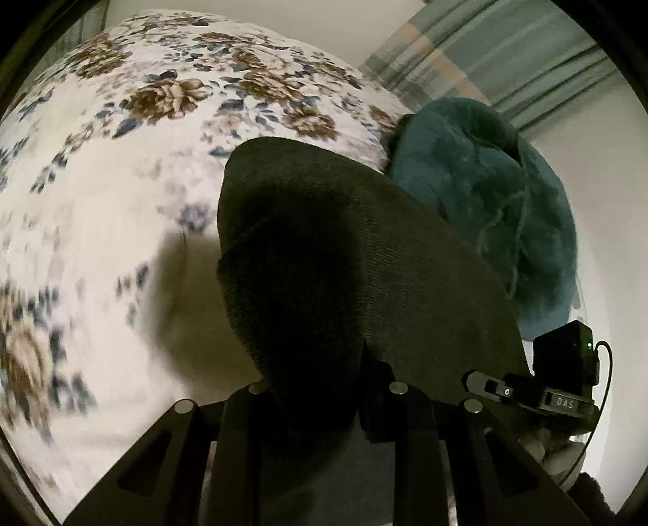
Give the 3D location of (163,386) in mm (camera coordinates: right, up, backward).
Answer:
(-185, -128, -218)

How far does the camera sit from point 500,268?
22.78 inches

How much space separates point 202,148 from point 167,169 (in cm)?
7.2

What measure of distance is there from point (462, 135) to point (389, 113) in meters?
0.31

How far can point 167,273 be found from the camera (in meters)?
0.26

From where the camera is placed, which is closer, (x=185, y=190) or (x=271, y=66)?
(x=185, y=190)

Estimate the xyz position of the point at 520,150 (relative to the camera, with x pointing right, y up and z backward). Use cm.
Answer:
(65.2, 41.2, -55.2)

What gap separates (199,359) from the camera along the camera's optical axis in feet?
0.83

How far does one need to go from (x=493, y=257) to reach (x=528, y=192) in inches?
10.78

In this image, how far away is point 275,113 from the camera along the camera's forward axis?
43.7 cm

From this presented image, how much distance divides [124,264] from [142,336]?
9.1 cm

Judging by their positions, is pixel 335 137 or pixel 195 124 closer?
pixel 195 124

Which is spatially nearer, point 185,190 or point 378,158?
point 185,190

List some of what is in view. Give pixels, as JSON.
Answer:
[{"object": "dark ribbed knitted garment", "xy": [324, 259]}]

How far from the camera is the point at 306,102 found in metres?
0.50

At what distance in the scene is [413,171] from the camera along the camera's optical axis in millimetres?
474

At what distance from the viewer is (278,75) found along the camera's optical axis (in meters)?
0.49

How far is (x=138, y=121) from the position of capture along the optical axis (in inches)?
10.75
